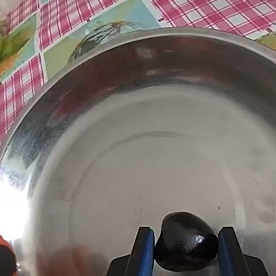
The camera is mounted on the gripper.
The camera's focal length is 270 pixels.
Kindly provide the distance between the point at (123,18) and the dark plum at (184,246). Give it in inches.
8.4 inches
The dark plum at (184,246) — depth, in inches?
4.4 inches
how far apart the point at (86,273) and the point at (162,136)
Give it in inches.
4.0 inches
